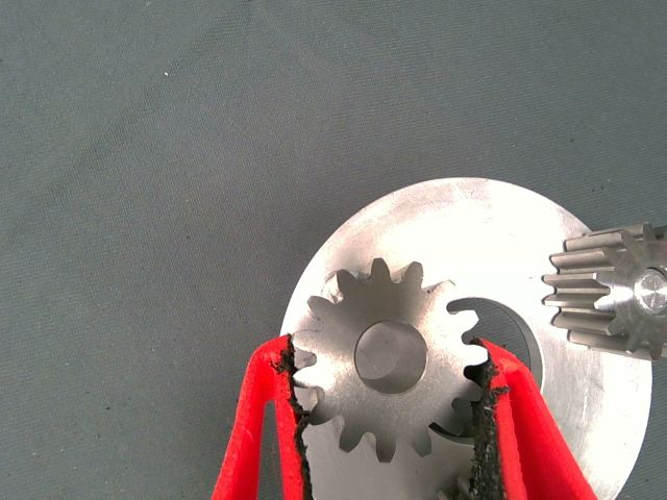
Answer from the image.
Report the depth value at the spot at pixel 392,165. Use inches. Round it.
Somewhere near 6 inches.

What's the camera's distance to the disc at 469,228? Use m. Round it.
The depth is 0.14 meters.

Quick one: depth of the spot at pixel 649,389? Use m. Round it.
About 0.15 meters.

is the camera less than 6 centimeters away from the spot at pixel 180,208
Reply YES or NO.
NO

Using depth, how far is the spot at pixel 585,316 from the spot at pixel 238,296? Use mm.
Close to 112 millimeters.

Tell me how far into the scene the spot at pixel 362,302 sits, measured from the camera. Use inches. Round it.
I'd say 3 inches.

